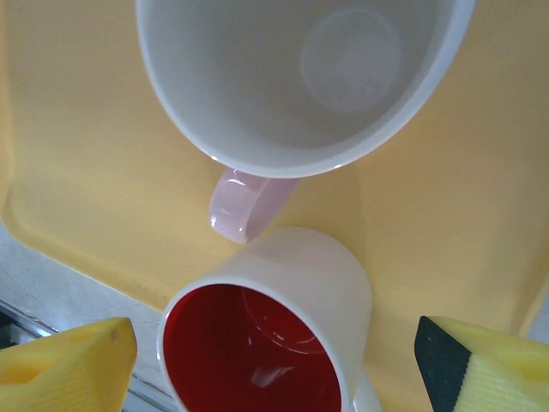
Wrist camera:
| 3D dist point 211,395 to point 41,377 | 116 millimeters |
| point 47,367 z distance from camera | 66 millimeters |
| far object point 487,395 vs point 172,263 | Point 172,263 |
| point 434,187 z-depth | 164 millimeters |
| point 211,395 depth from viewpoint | 160 millimeters |
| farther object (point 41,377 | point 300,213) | Point 300,213 |
